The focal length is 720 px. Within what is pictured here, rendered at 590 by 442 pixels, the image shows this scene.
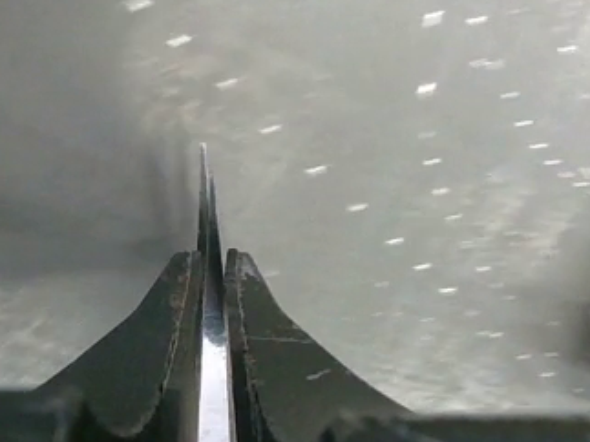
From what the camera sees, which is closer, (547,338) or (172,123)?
(172,123)

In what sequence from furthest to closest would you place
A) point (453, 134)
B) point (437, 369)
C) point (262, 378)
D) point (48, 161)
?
point (437, 369), point (453, 134), point (48, 161), point (262, 378)

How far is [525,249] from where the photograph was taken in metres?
0.197

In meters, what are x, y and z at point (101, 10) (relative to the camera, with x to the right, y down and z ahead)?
(-0.037, -0.040, 0.130)

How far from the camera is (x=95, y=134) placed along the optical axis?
139 millimetres

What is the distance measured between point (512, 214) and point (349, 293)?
4.7 cm

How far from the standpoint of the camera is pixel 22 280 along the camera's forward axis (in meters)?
0.145

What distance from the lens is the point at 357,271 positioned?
0.178 metres

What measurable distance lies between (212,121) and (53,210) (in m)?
0.038

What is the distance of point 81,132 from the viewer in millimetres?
137

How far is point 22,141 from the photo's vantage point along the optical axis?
133mm

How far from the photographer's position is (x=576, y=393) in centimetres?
22.9

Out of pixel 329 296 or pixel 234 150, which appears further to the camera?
pixel 329 296

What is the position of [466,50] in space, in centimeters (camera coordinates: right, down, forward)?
(3.8, -3.9, 16.5)

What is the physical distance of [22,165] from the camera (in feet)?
0.444

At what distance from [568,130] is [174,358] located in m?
0.133

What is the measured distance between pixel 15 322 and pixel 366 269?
0.273 feet

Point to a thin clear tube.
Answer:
[216, 399]
